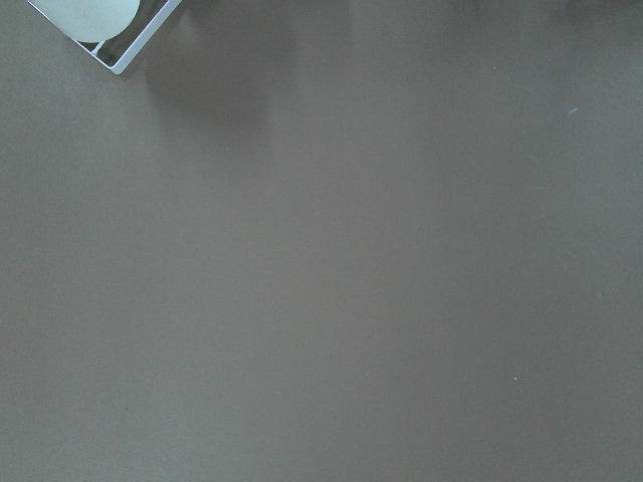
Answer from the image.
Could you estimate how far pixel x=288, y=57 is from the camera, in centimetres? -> roughly 43.6 cm
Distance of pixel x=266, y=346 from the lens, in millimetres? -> roughly 426 mm
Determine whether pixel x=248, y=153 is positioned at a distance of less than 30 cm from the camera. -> no
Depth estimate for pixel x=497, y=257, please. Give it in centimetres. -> roughly 42.4 cm
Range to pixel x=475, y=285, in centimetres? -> roughly 42.3 cm
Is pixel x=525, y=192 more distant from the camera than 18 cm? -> yes
